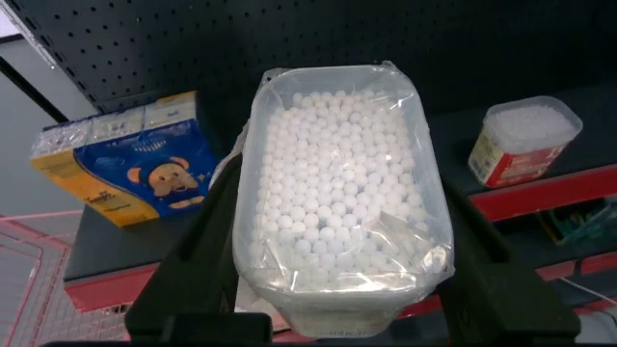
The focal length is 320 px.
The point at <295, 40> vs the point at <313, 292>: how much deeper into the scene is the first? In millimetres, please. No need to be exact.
417
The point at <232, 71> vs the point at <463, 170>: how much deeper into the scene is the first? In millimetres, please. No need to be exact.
89
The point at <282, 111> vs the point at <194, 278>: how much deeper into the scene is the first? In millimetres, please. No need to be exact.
44
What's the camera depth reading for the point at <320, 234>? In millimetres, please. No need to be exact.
96
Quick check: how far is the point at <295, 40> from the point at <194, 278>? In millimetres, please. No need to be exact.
487
